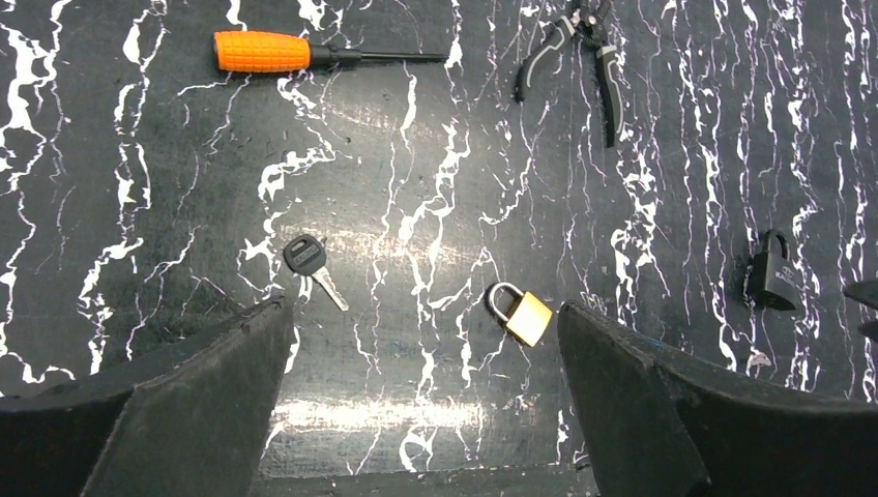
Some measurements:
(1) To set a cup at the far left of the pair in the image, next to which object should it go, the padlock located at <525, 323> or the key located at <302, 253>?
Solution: the key
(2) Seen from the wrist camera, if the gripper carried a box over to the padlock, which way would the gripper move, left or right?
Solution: right
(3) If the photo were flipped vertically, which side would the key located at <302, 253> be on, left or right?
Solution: left
